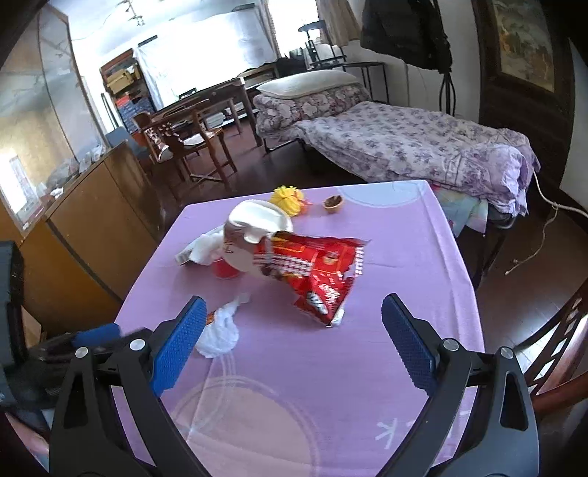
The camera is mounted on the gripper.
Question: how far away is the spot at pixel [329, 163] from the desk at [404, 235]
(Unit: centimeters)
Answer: Roughly 133 centimeters.

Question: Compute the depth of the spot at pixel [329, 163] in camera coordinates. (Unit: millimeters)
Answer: 1491 millimeters or so.

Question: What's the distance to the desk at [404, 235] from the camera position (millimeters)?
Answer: Looks like 258 millimeters.

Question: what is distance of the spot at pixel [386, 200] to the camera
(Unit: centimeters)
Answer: Roughly 31 centimeters.

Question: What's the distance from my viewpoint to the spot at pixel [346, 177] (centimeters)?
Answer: Estimated at 131 centimeters.

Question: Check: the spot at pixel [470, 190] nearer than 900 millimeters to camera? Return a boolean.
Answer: true

